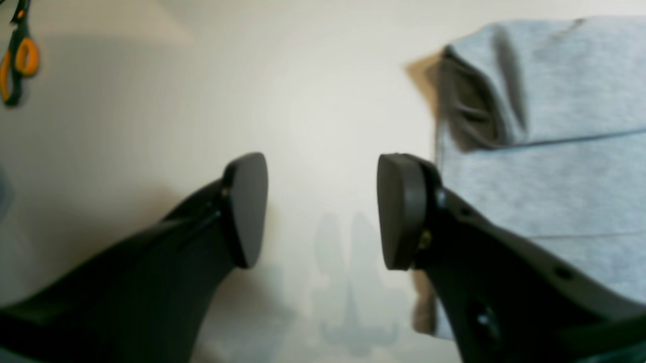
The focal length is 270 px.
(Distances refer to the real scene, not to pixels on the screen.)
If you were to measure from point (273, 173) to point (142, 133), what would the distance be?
158 millimetres

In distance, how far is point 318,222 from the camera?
0.239 metres

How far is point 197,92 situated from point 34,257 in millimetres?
284

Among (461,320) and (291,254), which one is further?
(291,254)

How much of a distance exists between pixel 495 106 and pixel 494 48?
45 mm

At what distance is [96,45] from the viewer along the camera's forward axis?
0.310 metres

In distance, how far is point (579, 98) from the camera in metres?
0.190

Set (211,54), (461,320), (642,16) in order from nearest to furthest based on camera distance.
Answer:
1. (461,320)
2. (642,16)
3. (211,54)

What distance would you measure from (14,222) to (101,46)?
9.52 inches

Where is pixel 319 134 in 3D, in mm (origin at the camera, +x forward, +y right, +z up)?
(240, -8, 44)

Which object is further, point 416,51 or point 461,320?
point 416,51

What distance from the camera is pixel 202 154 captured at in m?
0.270

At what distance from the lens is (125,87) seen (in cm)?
29.7

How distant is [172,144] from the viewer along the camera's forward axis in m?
0.279

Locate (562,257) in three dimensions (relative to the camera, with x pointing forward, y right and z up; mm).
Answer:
(192, 166, -52)

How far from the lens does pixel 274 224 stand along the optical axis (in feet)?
0.818

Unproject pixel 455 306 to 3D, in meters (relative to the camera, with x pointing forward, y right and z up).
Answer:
(0.080, 0.037, -0.036)

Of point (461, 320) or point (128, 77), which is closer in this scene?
point (461, 320)

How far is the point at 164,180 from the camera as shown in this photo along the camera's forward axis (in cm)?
28.1

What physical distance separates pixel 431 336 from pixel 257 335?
153 millimetres

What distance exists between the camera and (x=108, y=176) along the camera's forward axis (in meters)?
0.299

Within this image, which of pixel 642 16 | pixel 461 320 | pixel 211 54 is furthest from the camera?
pixel 211 54

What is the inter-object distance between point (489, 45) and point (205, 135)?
0.256 m
